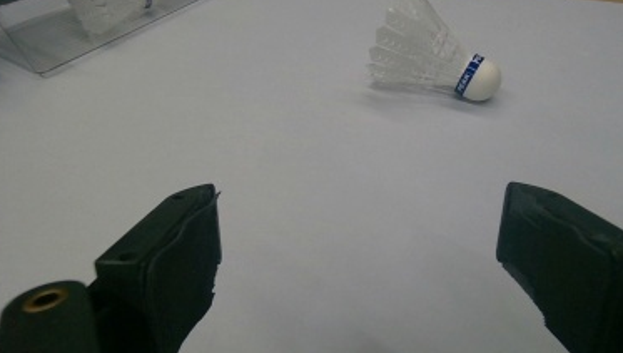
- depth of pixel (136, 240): 7.0 cm.
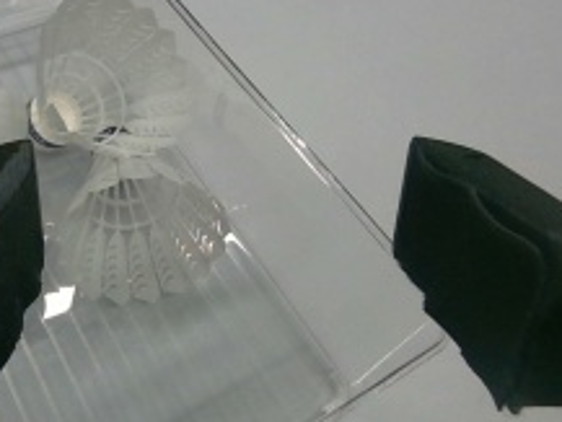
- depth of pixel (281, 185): 27.8 cm.
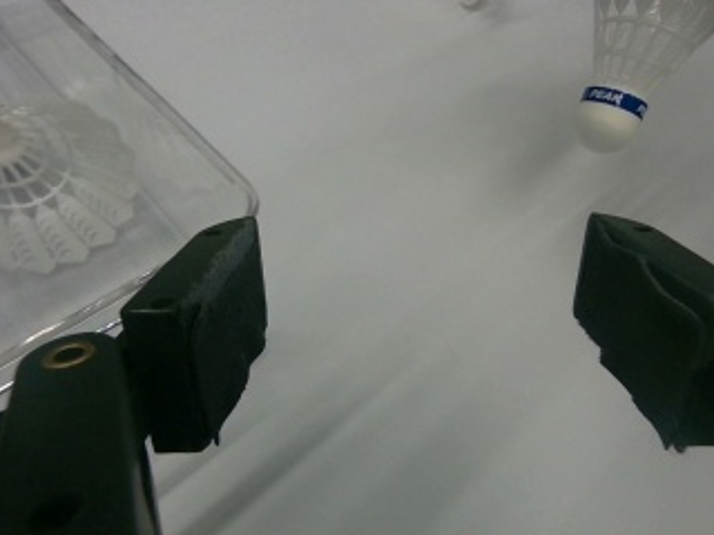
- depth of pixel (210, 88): 26.7 cm.
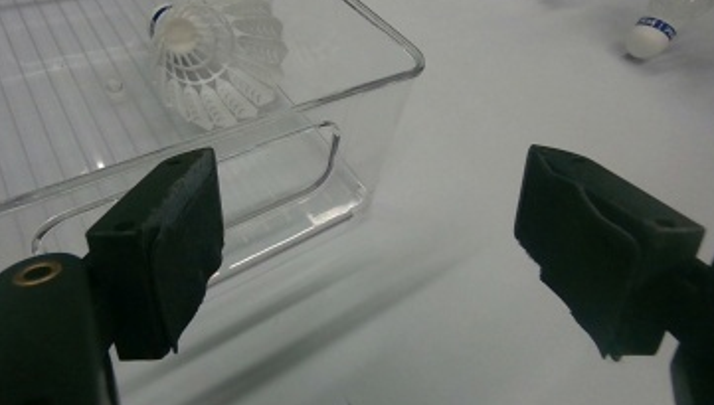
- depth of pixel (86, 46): 23.3 cm.
